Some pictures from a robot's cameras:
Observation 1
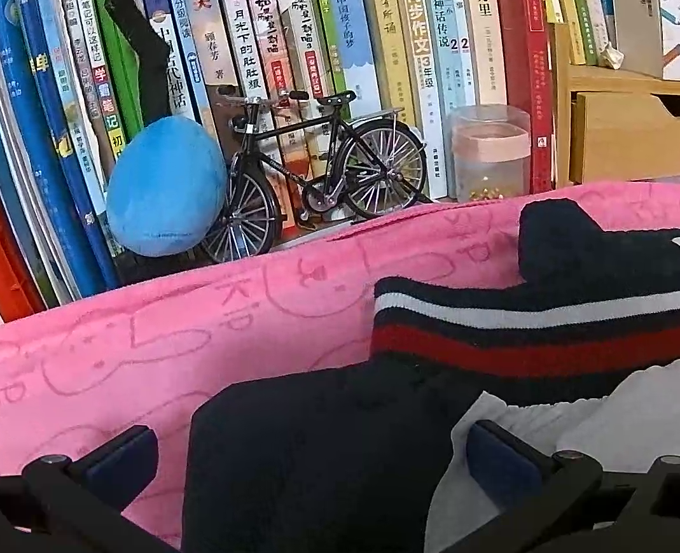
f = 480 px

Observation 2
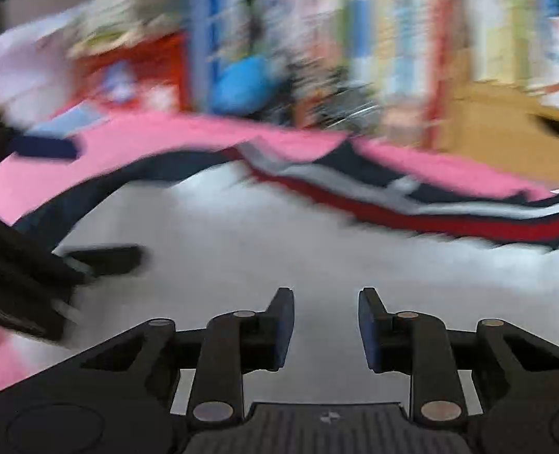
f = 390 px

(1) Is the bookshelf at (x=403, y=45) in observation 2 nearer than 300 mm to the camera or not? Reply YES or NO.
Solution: NO
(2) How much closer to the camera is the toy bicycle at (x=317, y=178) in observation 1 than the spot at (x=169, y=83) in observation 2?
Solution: 242 mm
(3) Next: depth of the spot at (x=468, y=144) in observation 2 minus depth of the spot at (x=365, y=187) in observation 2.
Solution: around 70 mm
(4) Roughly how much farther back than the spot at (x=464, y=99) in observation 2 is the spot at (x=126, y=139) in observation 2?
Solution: around 160 mm
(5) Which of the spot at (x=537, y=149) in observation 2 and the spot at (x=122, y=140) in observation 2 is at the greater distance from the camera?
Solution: the spot at (x=122, y=140) in observation 2
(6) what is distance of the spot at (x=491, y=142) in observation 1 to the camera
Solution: around 294 mm
